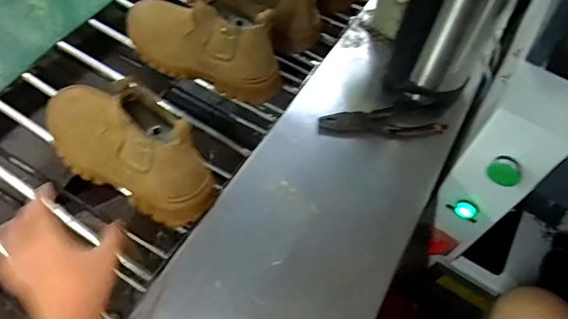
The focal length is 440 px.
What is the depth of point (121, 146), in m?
0.502
